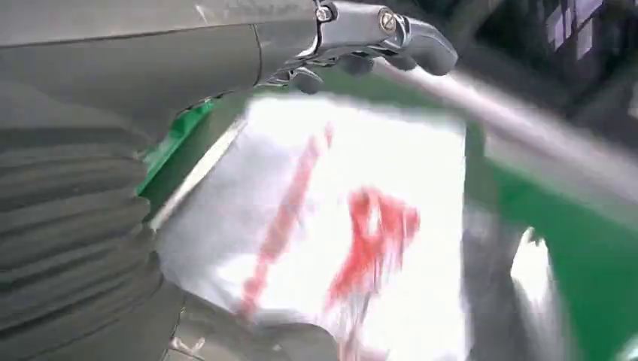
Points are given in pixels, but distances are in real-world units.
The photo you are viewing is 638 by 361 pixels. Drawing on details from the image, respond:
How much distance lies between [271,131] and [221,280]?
0.509 feet

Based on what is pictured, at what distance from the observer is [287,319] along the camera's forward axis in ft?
0.673

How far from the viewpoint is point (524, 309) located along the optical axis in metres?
0.263

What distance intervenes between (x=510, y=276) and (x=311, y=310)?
191mm

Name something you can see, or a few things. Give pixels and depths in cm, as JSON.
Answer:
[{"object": "parcel", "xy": [353, 226], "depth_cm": 27.3}]

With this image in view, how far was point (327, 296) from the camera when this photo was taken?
0.736ft

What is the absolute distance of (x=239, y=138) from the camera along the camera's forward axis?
29.4 centimetres

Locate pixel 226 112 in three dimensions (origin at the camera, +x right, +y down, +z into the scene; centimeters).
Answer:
(-9.6, -6.8, 31.4)

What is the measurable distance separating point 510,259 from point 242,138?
274 mm

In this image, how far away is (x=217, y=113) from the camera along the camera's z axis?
0.309 metres

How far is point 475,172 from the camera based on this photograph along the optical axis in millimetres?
561

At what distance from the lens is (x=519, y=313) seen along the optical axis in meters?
0.265

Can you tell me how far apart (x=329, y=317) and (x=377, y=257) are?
67 mm

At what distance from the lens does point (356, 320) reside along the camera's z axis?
0.220m

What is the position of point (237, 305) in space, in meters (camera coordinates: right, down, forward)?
(-0.054, 0.077, 0.199)
